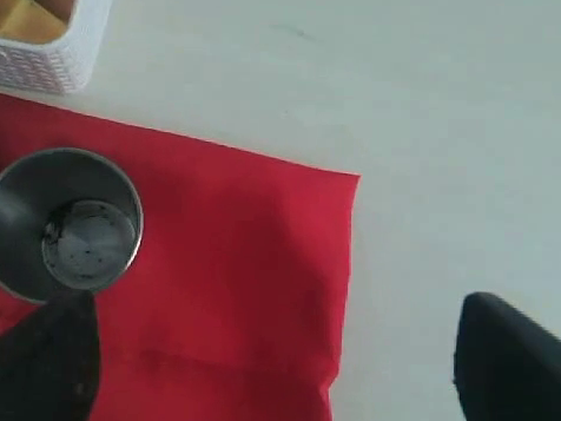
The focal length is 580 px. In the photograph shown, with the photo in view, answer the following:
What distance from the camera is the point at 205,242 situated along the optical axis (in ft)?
1.164

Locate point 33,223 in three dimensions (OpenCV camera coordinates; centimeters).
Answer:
(-14.3, 0.7, 33.8)

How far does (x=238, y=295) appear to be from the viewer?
35.3 cm

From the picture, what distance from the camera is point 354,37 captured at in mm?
413

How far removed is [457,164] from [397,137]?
0.149 feet

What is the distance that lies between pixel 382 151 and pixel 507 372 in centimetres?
30.6

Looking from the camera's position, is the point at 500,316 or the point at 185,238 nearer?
the point at 500,316

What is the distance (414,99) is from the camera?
16.11 inches

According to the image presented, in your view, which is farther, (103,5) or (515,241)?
(515,241)

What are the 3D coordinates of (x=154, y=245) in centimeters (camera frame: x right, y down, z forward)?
(-7.6, 2.1, 35.4)

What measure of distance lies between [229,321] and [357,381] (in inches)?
3.44

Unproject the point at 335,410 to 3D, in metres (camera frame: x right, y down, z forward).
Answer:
(0.033, 0.119, 0.359)

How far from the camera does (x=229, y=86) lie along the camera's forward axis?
39.2 cm

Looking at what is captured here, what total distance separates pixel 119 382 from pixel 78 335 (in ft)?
0.823

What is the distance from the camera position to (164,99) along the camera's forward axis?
1.258 ft

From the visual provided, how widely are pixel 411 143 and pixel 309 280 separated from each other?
0.415 ft

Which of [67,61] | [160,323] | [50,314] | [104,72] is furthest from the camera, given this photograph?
[104,72]

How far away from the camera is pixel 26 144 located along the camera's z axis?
35.3cm

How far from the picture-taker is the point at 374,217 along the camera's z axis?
1.269ft

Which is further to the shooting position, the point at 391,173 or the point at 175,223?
the point at 391,173

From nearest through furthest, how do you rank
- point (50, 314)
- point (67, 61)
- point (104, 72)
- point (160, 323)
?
1. point (50, 314)
2. point (67, 61)
3. point (160, 323)
4. point (104, 72)

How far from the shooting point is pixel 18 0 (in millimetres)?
310

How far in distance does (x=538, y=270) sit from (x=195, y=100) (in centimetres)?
25.5
